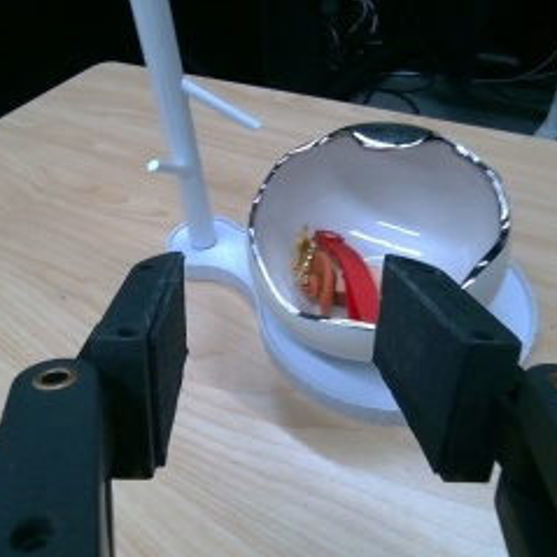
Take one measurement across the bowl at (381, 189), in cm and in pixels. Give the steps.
Physical size ≈ 13.4 cm
Edges: (254, 291), (497, 176)
Size in the image = √((497 − 254)² + (291 − 176)²) = 269 px
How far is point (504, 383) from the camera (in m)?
0.07
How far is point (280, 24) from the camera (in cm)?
154.2
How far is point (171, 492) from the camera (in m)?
0.27
